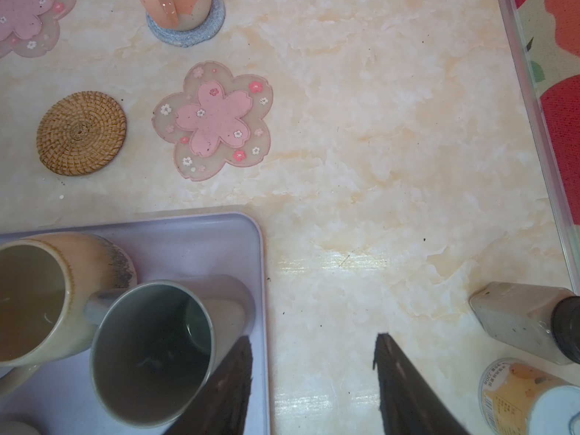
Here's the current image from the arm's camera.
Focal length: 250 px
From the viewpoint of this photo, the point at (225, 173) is 0.311 m away.
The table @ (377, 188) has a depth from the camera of 0.289 m.
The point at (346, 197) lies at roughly 0.291 m from the camera.
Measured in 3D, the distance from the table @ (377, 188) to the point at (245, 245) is 0.167 m.
